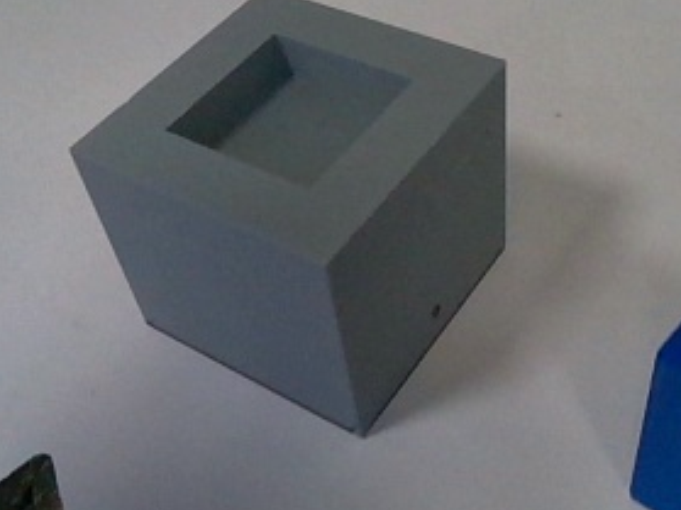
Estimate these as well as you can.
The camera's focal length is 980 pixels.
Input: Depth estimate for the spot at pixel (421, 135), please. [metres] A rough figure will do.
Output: Roughly 0.26 metres from the viewpoint.
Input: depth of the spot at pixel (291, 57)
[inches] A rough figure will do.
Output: Approximately 12 inches.
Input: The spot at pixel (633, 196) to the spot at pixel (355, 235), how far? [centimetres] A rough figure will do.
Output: About 15 centimetres.
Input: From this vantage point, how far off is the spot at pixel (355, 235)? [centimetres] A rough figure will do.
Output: Around 24 centimetres.
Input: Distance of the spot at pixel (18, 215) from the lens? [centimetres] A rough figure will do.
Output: Approximately 39 centimetres.
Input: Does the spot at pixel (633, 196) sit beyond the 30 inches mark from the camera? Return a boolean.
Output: false
